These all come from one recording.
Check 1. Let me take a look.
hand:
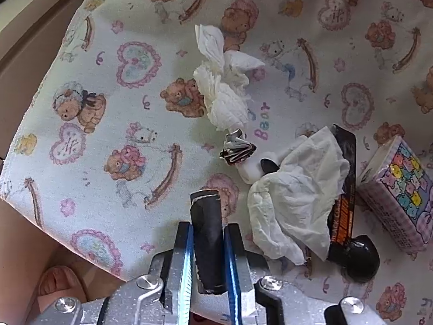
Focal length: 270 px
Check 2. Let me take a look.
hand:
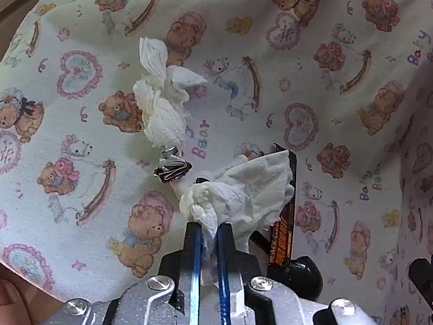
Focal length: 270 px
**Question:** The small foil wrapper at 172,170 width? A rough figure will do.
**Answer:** 0.02 metres.

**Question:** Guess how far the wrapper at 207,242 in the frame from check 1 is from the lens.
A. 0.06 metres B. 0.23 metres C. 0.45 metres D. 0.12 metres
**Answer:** D

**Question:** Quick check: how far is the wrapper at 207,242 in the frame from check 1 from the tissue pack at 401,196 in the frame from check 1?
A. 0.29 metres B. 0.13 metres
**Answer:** B

